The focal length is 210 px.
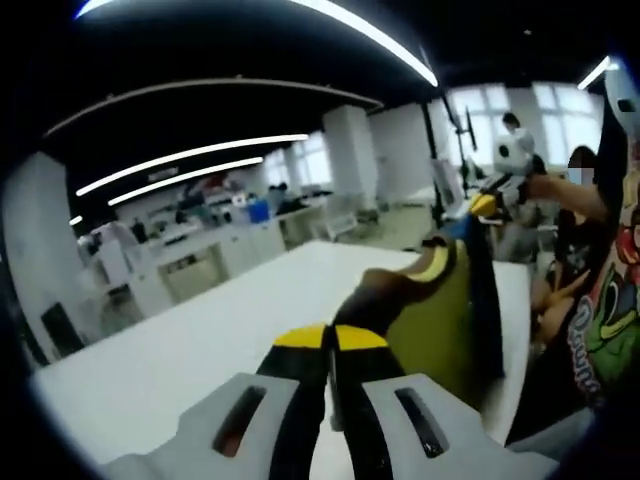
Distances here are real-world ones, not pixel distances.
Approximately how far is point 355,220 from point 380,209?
90.9cm

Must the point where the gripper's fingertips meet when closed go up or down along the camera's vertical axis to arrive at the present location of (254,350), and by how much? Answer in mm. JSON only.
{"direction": "down", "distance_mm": 268}

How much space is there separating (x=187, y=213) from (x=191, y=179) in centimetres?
100.8

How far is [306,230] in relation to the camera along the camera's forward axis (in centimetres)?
347.1

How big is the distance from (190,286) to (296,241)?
7.087ft

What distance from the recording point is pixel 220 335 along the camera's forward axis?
0.574m

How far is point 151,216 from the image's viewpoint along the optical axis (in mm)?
4283

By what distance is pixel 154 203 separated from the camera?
433.0 cm

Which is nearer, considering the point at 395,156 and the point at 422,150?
the point at 422,150

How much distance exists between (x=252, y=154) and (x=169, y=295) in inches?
201.31

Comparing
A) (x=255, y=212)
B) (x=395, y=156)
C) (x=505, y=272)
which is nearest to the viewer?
(x=505, y=272)

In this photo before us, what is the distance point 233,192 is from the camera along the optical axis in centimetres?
554.5

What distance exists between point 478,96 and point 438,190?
13.947 ft

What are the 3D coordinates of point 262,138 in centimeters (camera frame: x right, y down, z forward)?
(-172.7, -250.4, 494.2)

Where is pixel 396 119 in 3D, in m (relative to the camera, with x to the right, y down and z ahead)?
(1.591, -2.716, 4.306)

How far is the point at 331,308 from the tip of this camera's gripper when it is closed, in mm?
550

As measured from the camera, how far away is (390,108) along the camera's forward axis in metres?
4.283

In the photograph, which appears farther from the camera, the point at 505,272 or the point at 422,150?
the point at 422,150

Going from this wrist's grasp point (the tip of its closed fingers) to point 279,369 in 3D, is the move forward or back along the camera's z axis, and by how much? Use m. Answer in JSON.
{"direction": "back", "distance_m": 0.055}

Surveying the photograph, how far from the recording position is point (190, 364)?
1.430ft

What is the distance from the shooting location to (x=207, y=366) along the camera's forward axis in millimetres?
435

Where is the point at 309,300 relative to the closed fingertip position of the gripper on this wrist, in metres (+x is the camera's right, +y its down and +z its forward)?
(-0.065, 0.176, 0.585)

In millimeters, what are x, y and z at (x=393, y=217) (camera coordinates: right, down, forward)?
(1348, -362, 4295)

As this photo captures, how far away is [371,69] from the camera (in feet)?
9.224

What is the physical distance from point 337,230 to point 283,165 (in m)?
4.272

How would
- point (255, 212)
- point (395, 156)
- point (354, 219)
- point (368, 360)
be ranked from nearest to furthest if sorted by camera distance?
point (368, 360)
point (255, 212)
point (354, 219)
point (395, 156)

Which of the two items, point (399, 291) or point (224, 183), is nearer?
point (399, 291)
